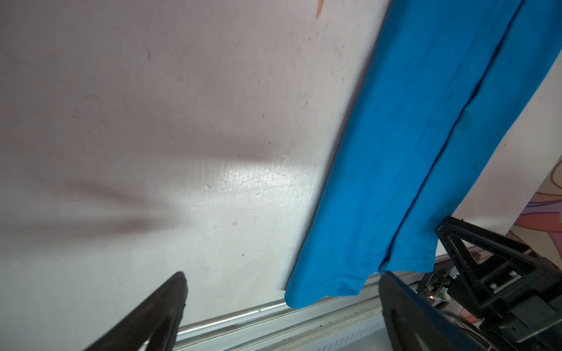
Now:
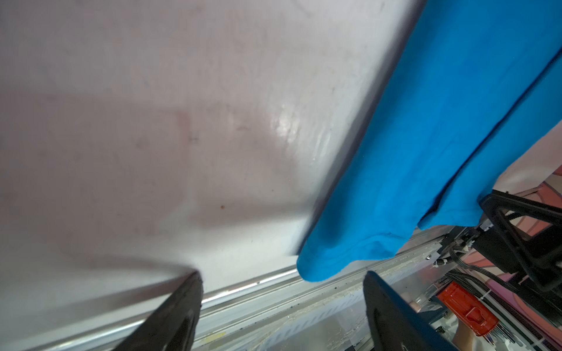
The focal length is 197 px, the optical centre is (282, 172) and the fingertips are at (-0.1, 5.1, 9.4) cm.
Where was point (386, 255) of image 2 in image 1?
[351, 292]
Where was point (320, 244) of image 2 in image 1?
[297, 278]
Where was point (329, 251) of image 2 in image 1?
[304, 284]
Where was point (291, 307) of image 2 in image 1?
[284, 340]
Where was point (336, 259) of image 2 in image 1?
[310, 290]
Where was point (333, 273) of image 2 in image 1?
[309, 303]
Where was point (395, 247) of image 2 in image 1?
[357, 287]
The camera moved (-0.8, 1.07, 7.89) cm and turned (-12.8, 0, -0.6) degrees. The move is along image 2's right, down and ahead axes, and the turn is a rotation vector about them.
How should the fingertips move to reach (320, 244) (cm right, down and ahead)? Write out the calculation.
In image 1: (297, 278)
Lens distortion: small
With the camera's turn undone = (297, 278) rotated by (12.8, 0, 0.6) degrees = (295, 227)
Disparity in x = 295 - 320 = -25 px
Pixels from centre = 295 - 282 = 13 px
Depth = (focal length * move right - pixels from centre * move ahead) / disparity = (197 * (-0.8) - 13 * 7.89) / (-25) = (-157.6 - 102.57) / (-25) = -260.17 / (-25) = 10.4 cm
Right of the camera ≈ 2.0 cm
Down from the camera ≈ 3.6 cm
Offset = (right, down, depth) - fingertips = (2.0, 3.6, 10.4) - (-0.1, 5.1, 9.4) = (2.1, -1.5, 1.0) cm
Between the fingers? no
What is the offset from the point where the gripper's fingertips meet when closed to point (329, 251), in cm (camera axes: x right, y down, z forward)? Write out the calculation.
In image 1: (304, 284)
Lens distortion: small
With the camera's turn undone = (304, 284) rotated by (12.8, 0, 0.6) degrees = (301, 232)
Disparity in x = 301 - 329 = -28 px
Pixels from centre = 301 - 282 = 19 px
Depth = (focal length * move right - pixels from centre * move ahead) / disparity = (197 * (-0.8) - 19 * 7.89) / (-28) = (-157.6 - 149.91) / (-28) = -307.51 / (-28) = 11.0 cm
Right of the camera ≈ 2.6 cm
Down from the camera ≈ 4.1 cm
Offset = (right, down, depth) - fingertips = (2.6, 4.1, 11.0) - (-0.1, 5.1, 9.4) = (2.7, -1.0, 1.6) cm
Between the fingers? no
